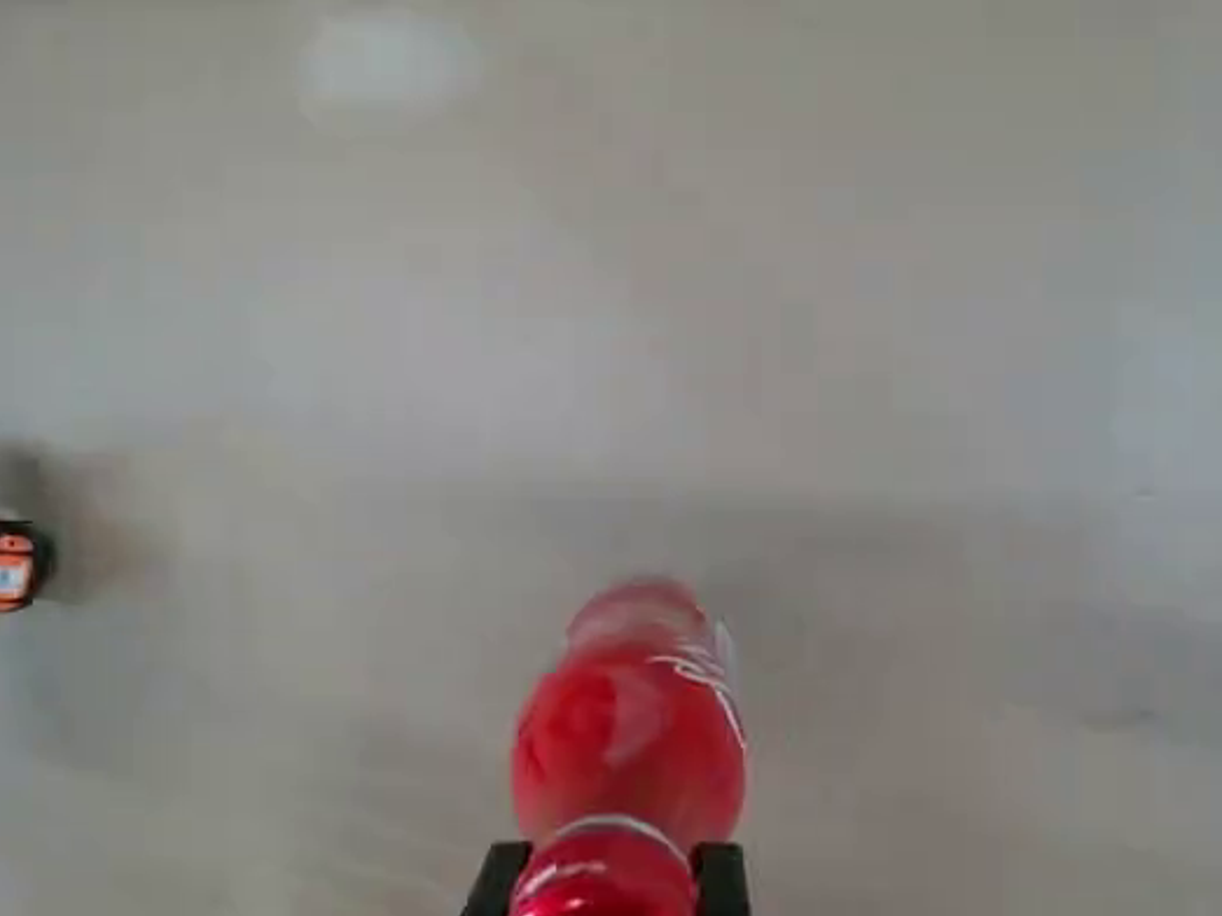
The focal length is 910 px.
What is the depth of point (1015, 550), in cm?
44.0
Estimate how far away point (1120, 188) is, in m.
0.407
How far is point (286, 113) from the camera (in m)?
0.587
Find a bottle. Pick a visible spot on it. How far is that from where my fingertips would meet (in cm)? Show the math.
Where the fingertips would meet: pixel (621, 881), depth ≈ 15.6 cm
Bottle: pixel (629, 753), depth ≈ 16.7 cm
Forward = object depth - fingertip depth = 16.7 - 15.6 = 1.1 cm
Right of the fingertips ≈ 0.1 cm
Down from the fingertips ≈ -2.0 cm
Distance = √(forward² + right² + down²) = √(1.1² + 0.1² + (-2.0)²) = 2.3 cm
